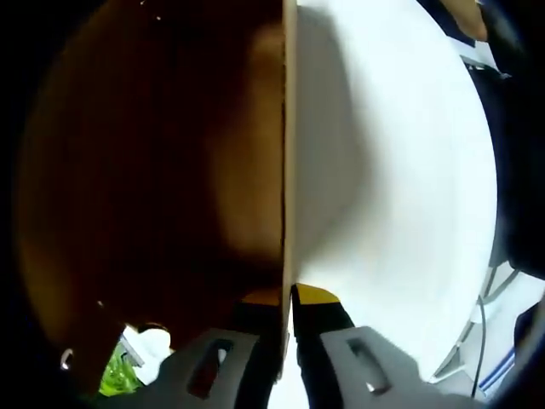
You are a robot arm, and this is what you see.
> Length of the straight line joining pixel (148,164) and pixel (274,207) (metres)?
0.120 m
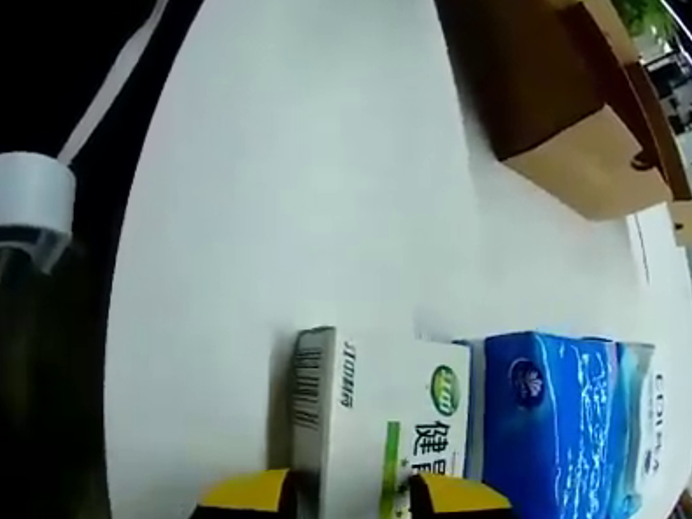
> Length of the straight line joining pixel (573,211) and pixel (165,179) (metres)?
0.313 m
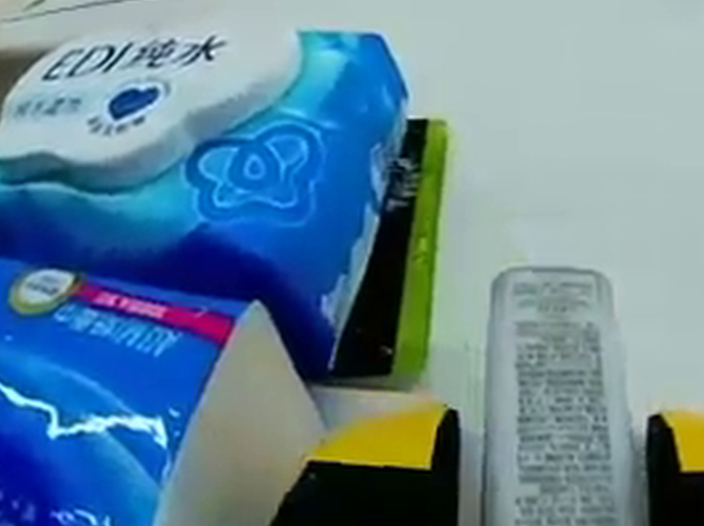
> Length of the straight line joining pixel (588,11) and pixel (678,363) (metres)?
0.247 m
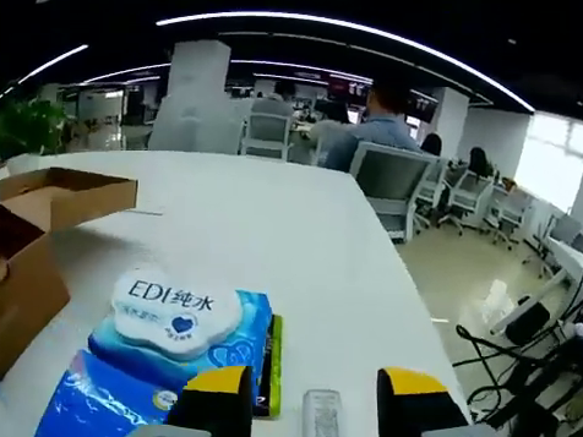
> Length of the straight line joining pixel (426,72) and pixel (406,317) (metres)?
5.581 m
